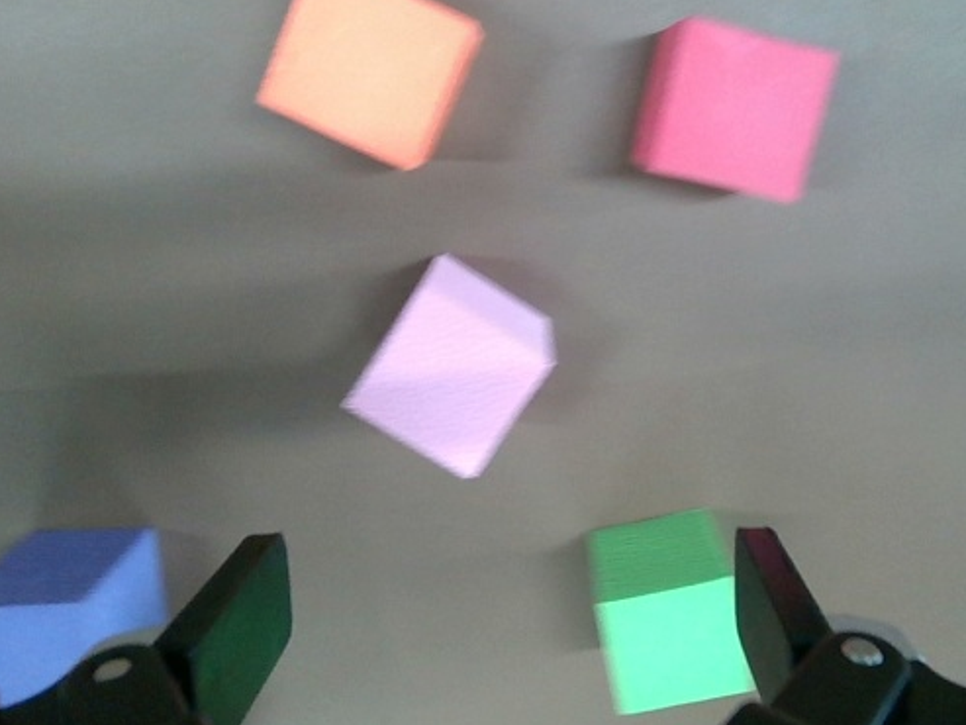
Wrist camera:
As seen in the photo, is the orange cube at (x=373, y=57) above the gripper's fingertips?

Yes.

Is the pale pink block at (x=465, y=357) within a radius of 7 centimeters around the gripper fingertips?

No.

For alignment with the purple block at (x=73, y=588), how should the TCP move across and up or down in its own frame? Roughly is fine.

Left: 20 centimeters and down: 10 centimeters.

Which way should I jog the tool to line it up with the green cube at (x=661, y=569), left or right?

Right.

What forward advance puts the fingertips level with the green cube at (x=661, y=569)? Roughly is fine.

17 centimeters.

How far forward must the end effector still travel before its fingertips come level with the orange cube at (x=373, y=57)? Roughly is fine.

13 centimeters.

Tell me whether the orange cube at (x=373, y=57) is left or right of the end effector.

Left.

